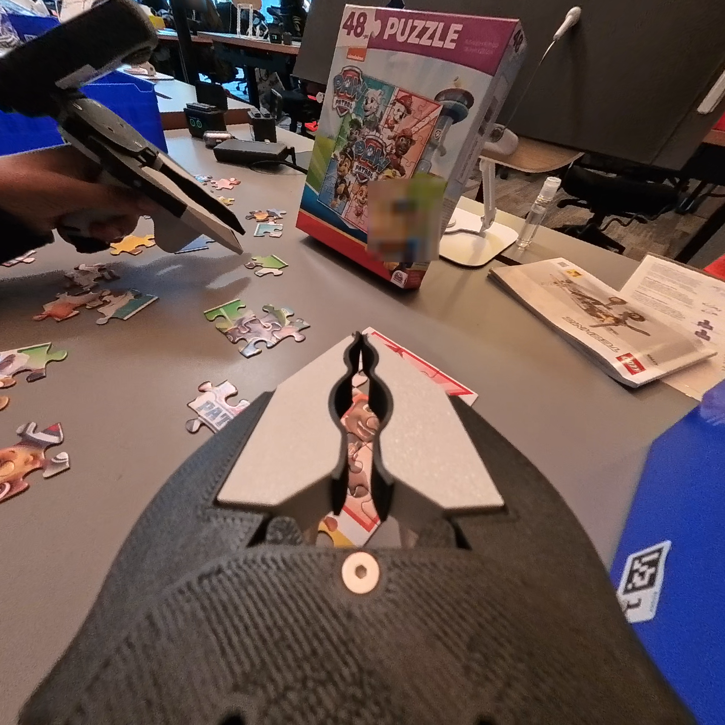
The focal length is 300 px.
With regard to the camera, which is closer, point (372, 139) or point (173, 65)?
point (372, 139)

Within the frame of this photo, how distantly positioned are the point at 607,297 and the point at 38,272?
2.033 feet

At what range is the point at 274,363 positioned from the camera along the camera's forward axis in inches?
10.09

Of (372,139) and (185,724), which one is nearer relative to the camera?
(185,724)

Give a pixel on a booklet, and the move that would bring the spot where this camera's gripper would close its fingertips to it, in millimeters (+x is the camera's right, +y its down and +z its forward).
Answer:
(588, 313), offset (246, -38, 179)

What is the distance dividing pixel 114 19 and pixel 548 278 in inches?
18.09

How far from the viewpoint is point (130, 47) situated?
0.728 feet

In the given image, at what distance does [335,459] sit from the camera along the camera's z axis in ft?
0.241

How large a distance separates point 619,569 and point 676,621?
0.062m

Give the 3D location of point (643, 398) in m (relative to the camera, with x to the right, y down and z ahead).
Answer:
(0.245, 0.031, 0.265)

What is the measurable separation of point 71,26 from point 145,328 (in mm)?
210

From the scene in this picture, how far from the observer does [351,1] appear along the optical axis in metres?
0.355

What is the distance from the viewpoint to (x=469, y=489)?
6.7cm

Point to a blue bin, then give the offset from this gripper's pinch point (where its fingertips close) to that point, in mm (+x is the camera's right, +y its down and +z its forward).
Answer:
(686,510), offset (153, 84, -9)

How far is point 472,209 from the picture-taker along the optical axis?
0.527 meters

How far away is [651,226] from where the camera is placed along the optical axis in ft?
8.392

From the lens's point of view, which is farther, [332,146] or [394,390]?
[332,146]

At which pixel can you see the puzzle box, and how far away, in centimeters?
[392,157], 29.7 centimeters

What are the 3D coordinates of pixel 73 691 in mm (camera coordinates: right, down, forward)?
(-39, 45, 41)

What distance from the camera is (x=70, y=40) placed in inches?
8.37
